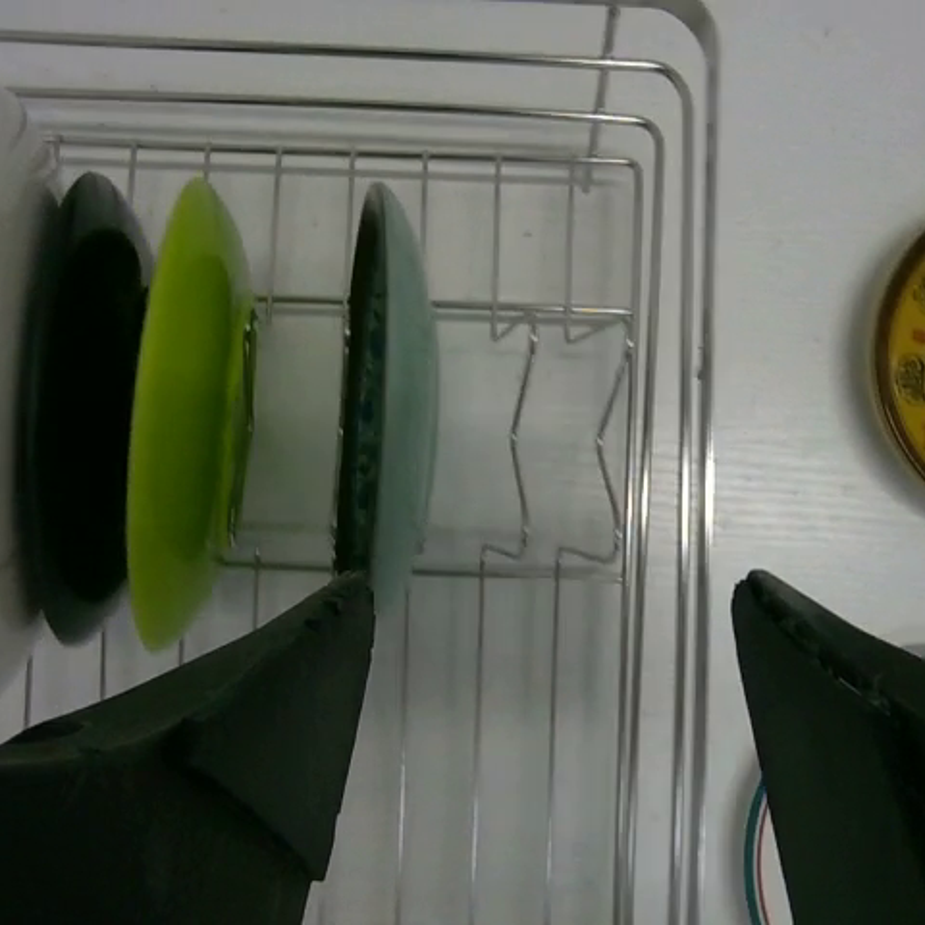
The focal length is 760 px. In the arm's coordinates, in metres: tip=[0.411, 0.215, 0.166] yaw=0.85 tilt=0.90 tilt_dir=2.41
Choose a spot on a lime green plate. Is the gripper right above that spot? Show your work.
Lime green plate: at (197, 345)
Spot straight below the gripper: (546, 546)
Offset right in the picture ≈ -0.091 m
Offset up in the picture ≈ 0.058 m
Picture right, in the arm's axes = (cos(yaw), sin(yaw)) = (cos(0.85), sin(0.85)) = (0.660, 0.751)
Picture up, in the arm's axes = (-sin(yaw), cos(yaw)) = (-0.751, 0.660)
Move = offset right × picture right + offset up × picture up = -0.091 × (0.660, 0.751) + 0.058 × (-0.751, 0.660) = (-0.104, -0.030) m
Target = tip + move = (0.411, 0.215) + (-0.104, -0.030) = (0.307, 0.185) m
Length of the move = √((-0.104)² + (-0.030)²) = 0.108 m
Lined up (within 0.02 m)? 0.108 ≥ 0.02, so no
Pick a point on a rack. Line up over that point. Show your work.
Rack: at (505, 789)
Spot straight below the gripper: (546, 546)
Offset right in the picture ≈ -0.018 m
Offset up in the picture ≈ -0.102 m
Picture right, in the arm's axes = (cos(yaw), sin(yaw)) = (cos(0.85), sin(0.85)) = (0.660, 0.751)
Picture up, in the arm's axes = (-sin(yaw), cos(yaw)) = (-0.751, 0.660)
Move = offset right × picture right + offset up × picture up = -0.018 × (0.660, 0.751) + (-0.102) × (-0.751, 0.660) = (0.065, -0.081) m
Target = tip + move = (0.411, 0.215) + (0.065, -0.081) = (0.476, 0.134) m
Length of the move = √(0.065² + (-0.081)²) = 0.104 m
Lined up before moving (within 0.02 m)? 0.104 ≥ 0.02, so no
